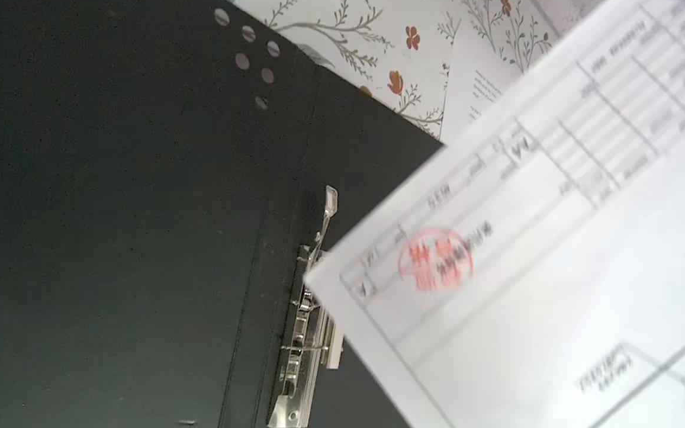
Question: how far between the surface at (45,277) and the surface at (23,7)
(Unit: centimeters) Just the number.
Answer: 10.0

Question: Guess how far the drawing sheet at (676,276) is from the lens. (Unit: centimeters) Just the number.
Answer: 11.8

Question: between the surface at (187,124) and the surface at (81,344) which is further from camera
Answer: surface at (187,124)

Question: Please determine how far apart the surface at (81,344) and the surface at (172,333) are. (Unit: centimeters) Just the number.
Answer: 3.6

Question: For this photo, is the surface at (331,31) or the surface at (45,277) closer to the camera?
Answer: surface at (45,277)

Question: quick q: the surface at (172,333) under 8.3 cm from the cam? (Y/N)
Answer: N

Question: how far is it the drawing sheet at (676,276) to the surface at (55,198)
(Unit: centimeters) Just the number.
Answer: 22.6

